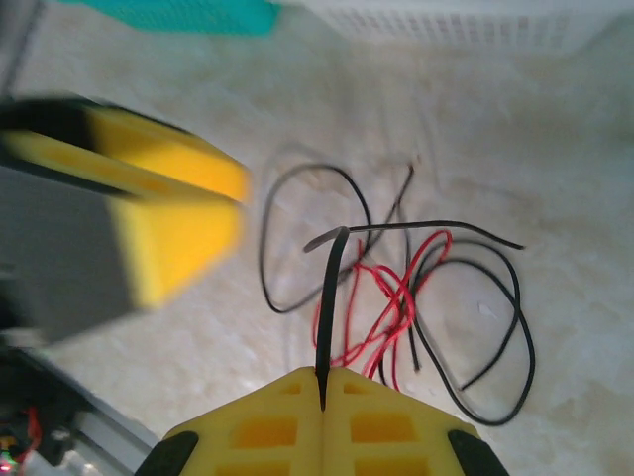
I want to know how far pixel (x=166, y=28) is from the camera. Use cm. about 41.4 centimetres
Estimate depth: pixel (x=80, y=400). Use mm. about 398 millimetres
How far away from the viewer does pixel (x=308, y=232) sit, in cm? about 33.7 centimetres
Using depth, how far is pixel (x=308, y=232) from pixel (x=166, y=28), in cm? about 28.0 centimetres
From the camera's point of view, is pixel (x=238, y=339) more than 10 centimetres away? yes
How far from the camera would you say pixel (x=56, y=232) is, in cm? about 9.8 centimetres
